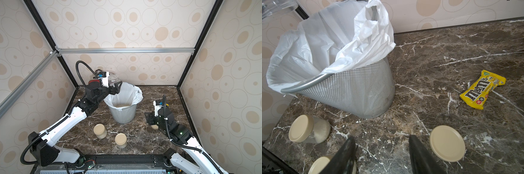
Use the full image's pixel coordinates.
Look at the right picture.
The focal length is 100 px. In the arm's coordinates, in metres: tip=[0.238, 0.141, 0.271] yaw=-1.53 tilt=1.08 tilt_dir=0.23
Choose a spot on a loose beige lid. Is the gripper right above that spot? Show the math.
Loose beige lid: at (447, 143)
Where the gripper would land: (411, 151)
Gap right in the picture ≈ 0.098 m
Gap up in the picture ≈ 0.016 m
Picture right, in the arm's axes = (cos(yaw), sin(yaw)) = (cos(-1.53), sin(-1.53)) = (0.041, -0.999)
Picture up, in the arm's axes = (-sin(yaw), cos(yaw)) = (0.999, 0.041)
Move = gap right × picture right + gap up × picture up = 0.098 × (0.041, -0.999) + 0.016 × (0.999, 0.041) = (0.020, -0.097) m
Goal = tip + move = (0.238, 0.141) + (0.020, -0.097) = (0.258, 0.044) m
Distance to move = √(0.020² + (-0.097)²) = 0.099 m
Lined up (within 0.02 m)? 0.099 ≥ 0.02, so no
